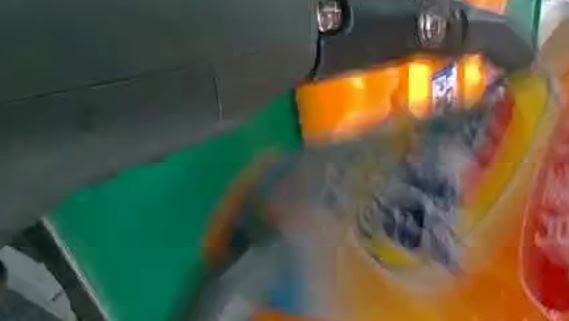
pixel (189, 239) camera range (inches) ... 14.7
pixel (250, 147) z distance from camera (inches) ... 15.5
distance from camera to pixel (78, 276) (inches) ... 12.7
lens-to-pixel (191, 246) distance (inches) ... 14.8
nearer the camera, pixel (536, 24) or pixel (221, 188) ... pixel (221, 188)
